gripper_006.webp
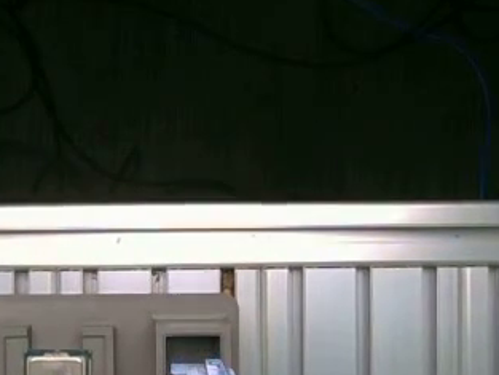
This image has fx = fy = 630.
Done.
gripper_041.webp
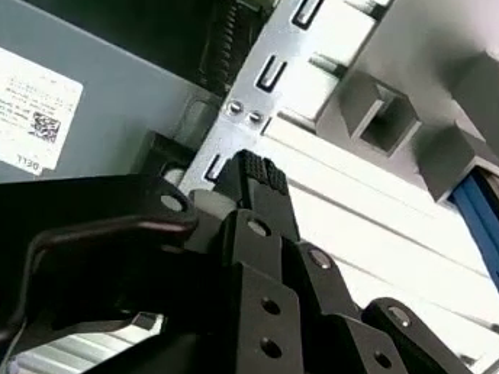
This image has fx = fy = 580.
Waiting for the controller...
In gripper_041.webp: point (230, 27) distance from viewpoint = 277 mm
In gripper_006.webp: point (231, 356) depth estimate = 348 mm
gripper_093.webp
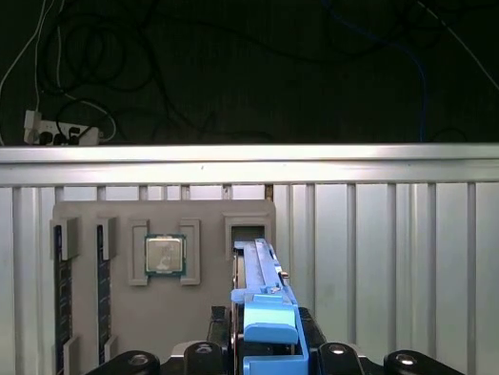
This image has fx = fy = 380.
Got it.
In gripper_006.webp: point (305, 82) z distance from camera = 1225 mm
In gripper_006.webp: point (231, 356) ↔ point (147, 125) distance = 877 mm
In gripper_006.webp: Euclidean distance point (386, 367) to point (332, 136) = 883 mm
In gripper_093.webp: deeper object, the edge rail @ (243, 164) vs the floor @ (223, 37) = the floor
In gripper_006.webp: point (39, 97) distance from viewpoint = 1160 mm
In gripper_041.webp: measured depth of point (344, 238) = 420 mm
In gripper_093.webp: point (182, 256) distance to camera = 336 mm
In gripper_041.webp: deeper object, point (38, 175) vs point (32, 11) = point (38, 175)
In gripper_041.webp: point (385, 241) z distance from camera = 422 mm
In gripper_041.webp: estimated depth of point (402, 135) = 332 mm
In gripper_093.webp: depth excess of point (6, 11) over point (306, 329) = 1006 mm
